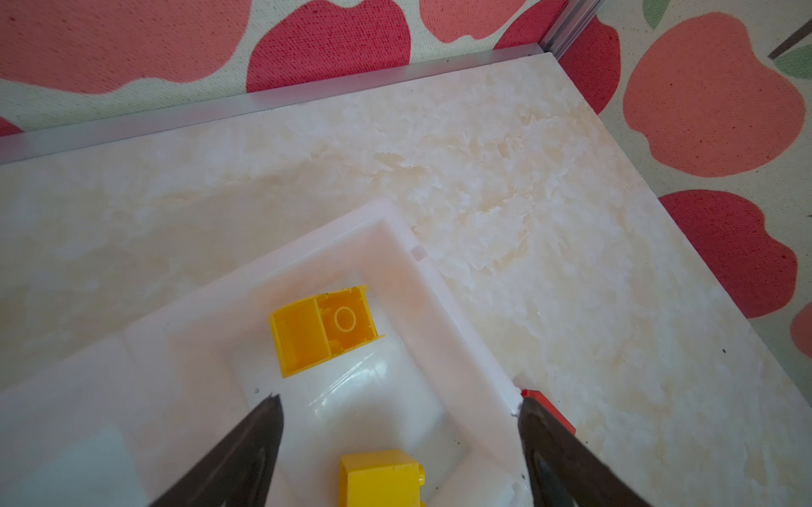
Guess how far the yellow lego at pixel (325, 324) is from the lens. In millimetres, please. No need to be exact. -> 157 mm
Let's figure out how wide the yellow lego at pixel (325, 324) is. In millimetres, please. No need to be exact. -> 32 mm
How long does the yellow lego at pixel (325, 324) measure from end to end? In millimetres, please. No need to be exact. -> 53 mm
